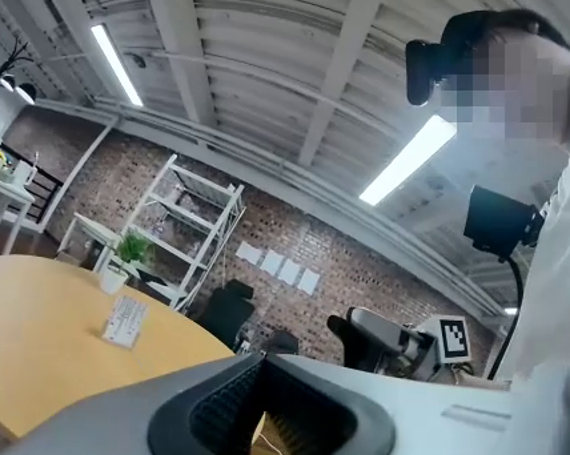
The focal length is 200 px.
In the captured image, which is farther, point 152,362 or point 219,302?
point 219,302

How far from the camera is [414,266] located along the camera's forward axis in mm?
3055

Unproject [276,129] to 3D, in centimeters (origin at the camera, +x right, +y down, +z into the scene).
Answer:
(-9.7, -135.3, 268.8)

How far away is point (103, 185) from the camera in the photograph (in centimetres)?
263.1

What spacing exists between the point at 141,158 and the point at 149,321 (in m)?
3.323

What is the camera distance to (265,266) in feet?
8.909

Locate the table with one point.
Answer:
[31, 329]

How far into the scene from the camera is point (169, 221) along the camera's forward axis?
2630 millimetres

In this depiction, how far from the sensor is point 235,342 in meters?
1.968

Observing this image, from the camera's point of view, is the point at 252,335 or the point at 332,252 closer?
the point at 252,335

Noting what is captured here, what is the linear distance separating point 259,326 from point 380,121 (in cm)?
280.3

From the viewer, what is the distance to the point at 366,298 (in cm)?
282.0

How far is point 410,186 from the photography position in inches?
96.47

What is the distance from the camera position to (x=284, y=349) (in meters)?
2.185

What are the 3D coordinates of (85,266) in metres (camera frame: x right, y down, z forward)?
(-2.509, 0.418, 1.795)

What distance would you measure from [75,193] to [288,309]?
163.88 inches

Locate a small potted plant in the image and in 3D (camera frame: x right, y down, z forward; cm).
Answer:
(127, 254), at (-65.8, 9.8, 68.5)

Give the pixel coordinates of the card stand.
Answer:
[124, 321]

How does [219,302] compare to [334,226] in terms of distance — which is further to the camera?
[334,226]

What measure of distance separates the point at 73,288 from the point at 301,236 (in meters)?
2.655
